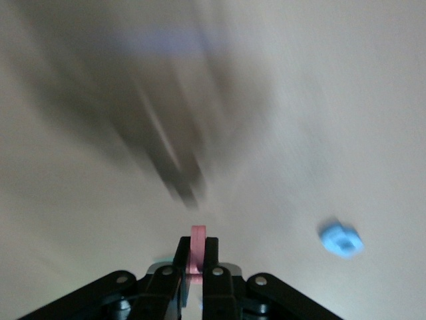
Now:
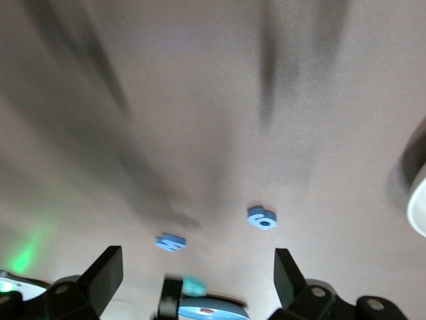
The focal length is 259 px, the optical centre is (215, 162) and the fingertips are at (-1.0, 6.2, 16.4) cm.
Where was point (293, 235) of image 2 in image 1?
[384, 262]
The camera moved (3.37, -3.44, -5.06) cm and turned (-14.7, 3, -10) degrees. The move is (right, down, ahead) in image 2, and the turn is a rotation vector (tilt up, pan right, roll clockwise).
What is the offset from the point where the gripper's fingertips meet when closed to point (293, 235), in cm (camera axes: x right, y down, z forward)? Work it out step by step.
In image 1: (384, 262)
Lens distortion: small
With the camera's turn undone = (384, 262) rotated by (14.7, -3, 10) degrees = (342, 213)
Shift in x = 342 − 293 = 49 px
Pixels from centre = 342 − 215 = 127 px
Depth = (focal length × move right − pixels from centre × move ahead) / shift = (259 × 3.37 − 127 × (-5.06)) / 49 = (872.83 − (-642.62)) / 49 = 1515.45 / 49 = 30.9 cm
Right of the camera ≈ 9.5 cm
Down from the camera ≈ 8.7 cm
Offset = (right, down, depth) − fingertips = (9.5, 8.7, 30.9) − (-1.0, 6.2, 16.4) = (10.5, 2.5, 14.5) cm
If I closed now, would that point be between the fingertips? no
